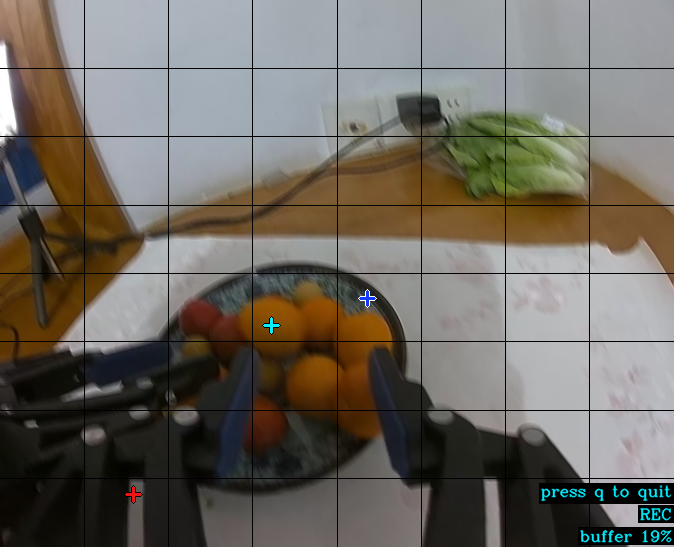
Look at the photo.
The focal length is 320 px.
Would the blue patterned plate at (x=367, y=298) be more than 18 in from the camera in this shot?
No.
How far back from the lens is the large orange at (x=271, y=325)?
6.6 in.
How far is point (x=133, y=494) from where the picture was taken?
5.2 in.
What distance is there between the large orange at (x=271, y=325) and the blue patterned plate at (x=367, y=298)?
3.0 in.
